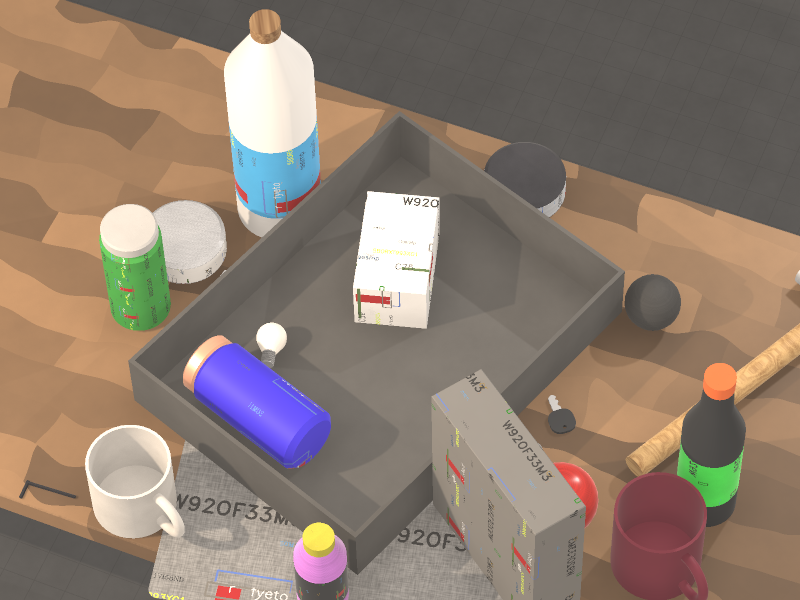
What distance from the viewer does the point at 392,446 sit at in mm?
3282

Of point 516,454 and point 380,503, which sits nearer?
point 516,454

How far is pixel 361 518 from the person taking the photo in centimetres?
323.9

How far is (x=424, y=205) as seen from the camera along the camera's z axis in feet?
11.02

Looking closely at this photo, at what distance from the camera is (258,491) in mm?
3246

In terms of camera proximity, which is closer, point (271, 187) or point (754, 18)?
point (271, 187)

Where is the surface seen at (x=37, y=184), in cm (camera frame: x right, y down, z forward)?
(-37.8, -12.0, 346.4)

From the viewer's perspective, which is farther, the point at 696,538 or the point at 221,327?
the point at 221,327

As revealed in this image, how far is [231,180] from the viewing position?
3.46 meters

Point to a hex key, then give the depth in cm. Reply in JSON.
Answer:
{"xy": [45, 488], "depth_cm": 326.4}

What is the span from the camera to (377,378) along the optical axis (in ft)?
10.91

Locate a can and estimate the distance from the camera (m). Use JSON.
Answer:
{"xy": [530, 174], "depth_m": 3.419}

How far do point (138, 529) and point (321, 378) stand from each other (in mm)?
250

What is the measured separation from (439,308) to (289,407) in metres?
0.22

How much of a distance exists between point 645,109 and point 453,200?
911mm

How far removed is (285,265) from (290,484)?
1.007ft

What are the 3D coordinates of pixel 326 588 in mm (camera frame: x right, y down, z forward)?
(-69, 272, 3137)

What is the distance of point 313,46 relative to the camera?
436.5 centimetres

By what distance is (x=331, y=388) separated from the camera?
3.32 metres
